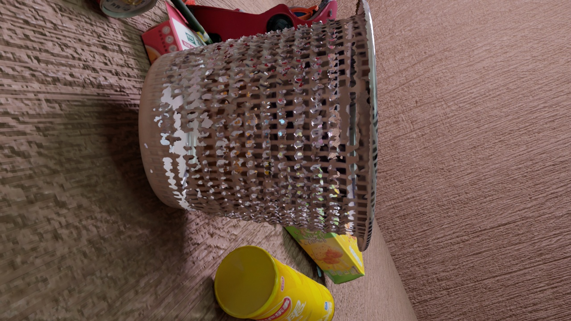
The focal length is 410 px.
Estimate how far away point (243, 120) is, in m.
0.490
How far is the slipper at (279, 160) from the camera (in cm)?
74.7
